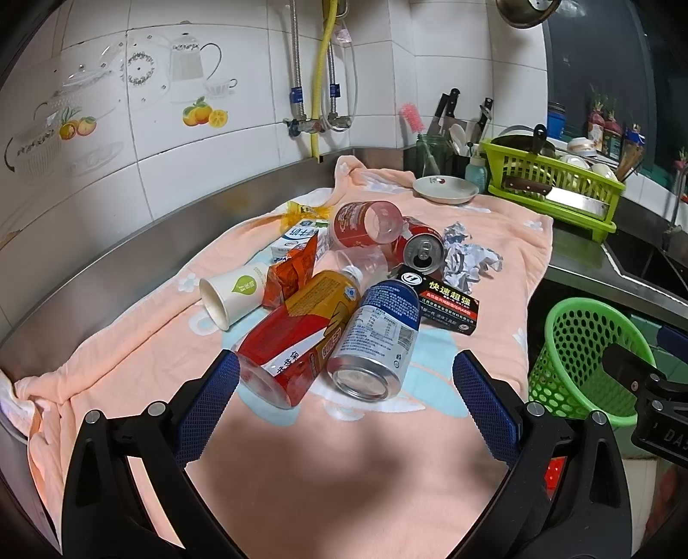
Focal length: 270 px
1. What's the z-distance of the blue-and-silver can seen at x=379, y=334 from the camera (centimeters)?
21.5
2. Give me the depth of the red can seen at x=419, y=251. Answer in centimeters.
31.9
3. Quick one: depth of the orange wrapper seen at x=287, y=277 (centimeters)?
26.7
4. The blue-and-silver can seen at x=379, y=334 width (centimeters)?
6.0
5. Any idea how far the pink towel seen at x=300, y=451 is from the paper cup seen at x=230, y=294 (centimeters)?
18.2
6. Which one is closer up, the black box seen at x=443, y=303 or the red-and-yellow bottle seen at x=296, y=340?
red-and-yellow bottle
